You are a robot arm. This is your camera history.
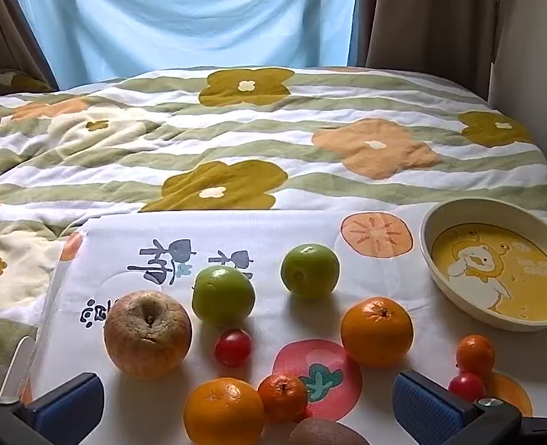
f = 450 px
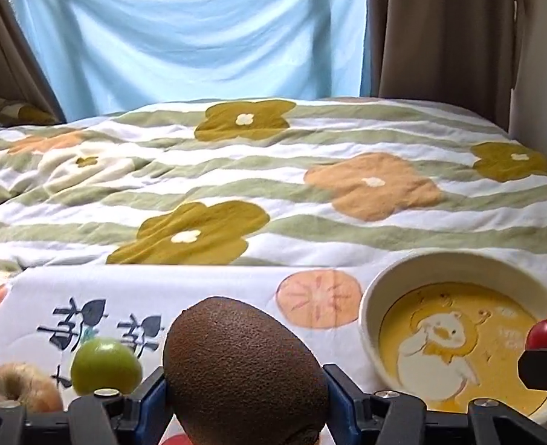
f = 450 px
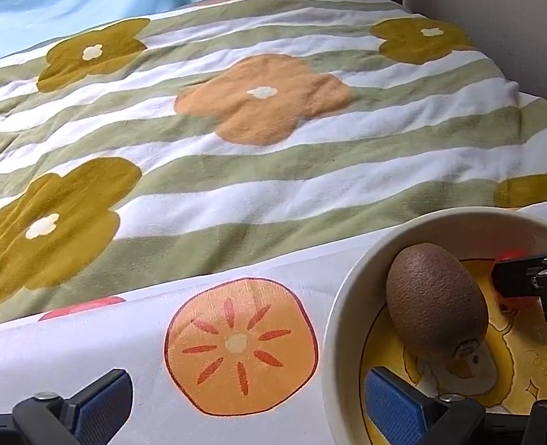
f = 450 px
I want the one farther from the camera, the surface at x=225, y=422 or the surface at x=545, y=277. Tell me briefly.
The surface at x=225, y=422 is farther.
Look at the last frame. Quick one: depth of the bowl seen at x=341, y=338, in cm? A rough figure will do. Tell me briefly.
About 20 cm from the camera.
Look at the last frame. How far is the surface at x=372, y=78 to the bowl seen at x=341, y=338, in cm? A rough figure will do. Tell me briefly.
Close to 66 cm.
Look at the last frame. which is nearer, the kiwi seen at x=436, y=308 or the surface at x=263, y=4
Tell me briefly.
That's the kiwi seen at x=436, y=308.
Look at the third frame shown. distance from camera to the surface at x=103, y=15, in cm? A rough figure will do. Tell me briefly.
124 cm or so.
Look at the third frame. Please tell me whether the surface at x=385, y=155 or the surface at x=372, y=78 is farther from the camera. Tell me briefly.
The more distant is the surface at x=372, y=78.
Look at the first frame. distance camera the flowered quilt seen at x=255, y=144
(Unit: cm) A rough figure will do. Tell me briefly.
I'd estimate 101 cm.
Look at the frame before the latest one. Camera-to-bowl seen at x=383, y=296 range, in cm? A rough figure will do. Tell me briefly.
38 cm.
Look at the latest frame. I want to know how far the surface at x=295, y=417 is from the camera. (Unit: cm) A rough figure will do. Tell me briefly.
It's 20 cm away.
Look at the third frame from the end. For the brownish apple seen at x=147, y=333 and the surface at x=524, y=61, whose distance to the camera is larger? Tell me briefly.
The surface at x=524, y=61.
